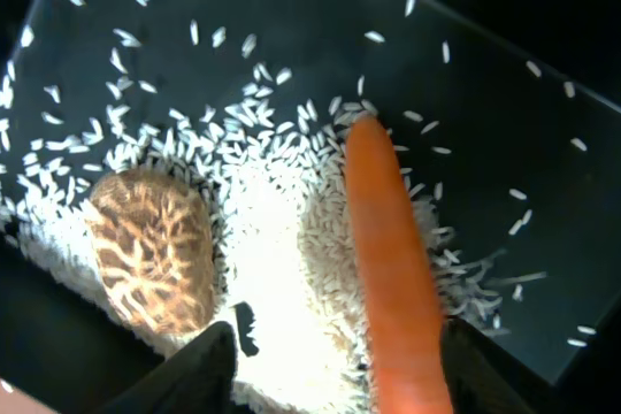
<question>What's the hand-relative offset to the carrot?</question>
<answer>Right: 0.012 m / up: 0.034 m / forward: 0.056 m.</answer>
